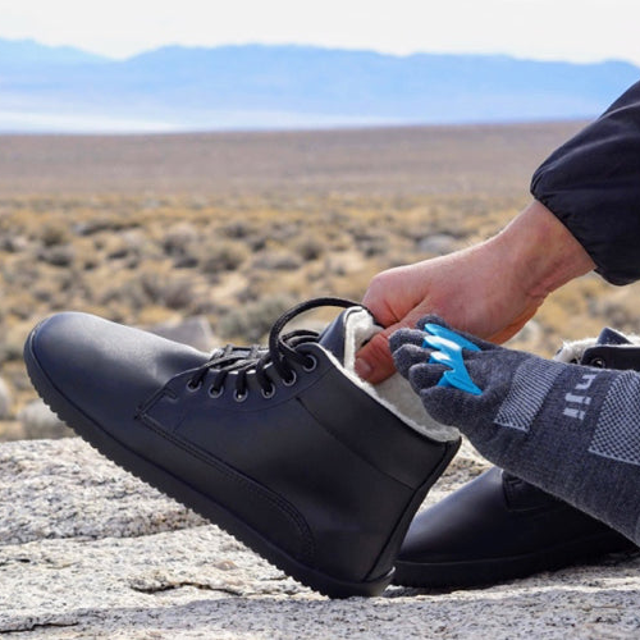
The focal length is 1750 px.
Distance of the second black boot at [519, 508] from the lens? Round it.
About 126 centimetres.
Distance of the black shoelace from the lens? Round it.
About 126 centimetres.
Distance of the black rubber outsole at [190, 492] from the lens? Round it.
About 124 centimetres.
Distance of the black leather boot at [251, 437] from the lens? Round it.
About 122 centimetres.
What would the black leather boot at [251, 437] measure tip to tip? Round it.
29 centimetres or so.
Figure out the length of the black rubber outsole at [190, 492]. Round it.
I'd guess 30 centimetres.
